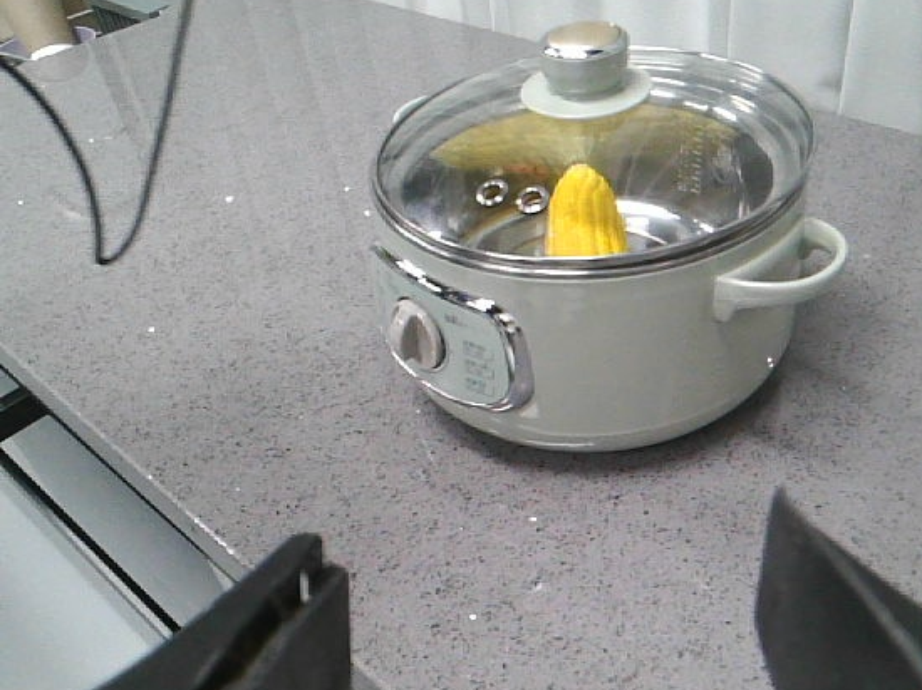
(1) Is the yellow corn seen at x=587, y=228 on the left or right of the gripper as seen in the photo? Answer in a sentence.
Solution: The side of the gripper that the yellow corn seen at x=587, y=228 is on is the right.
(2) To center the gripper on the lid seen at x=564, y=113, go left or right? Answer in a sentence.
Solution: From the hand's current position, the lid seen at x=564, y=113 is to the right.
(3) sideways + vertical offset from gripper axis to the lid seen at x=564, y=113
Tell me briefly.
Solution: It's 11 mm right and 42 mm up.
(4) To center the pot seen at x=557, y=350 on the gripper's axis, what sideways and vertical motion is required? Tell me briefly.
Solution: Move 7 mm right and 62 mm down.
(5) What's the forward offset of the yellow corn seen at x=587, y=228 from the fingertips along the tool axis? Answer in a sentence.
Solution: Along the gripper's pointing direction, the yellow corn seen at x=587, y=228 lies ahead of the fingertips by 375 mm.
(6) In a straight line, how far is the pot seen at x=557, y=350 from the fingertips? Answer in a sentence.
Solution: The pot seen at x=557, y=350 is located 277 mm from the end effector's fingertips.
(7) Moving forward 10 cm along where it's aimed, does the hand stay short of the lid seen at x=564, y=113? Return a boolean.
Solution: True
